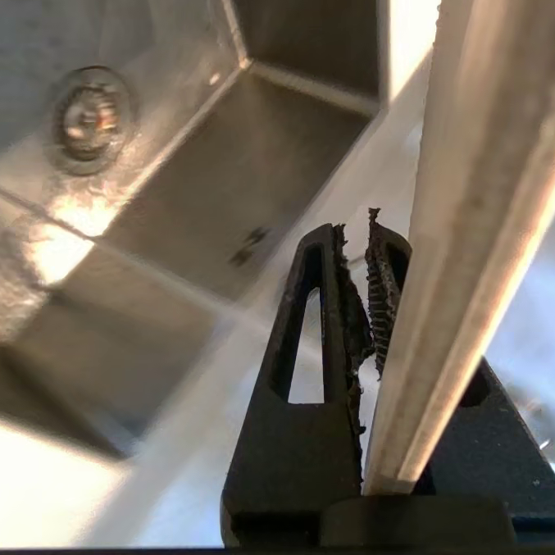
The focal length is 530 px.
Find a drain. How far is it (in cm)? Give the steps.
Pixel: (91, 125)
Endpoints: (89, 173), (95, 67)
Apparent size = √((95 - 89)² + (173 - 67)²) = 106 px
Physical size ≈ 11.1 cm
Depth = focal length · physical size / apparent size = 530 · 11.1 / 106 = 55.5 cm
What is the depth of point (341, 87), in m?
0.678
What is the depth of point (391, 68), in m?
0.624
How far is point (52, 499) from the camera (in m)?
0.396
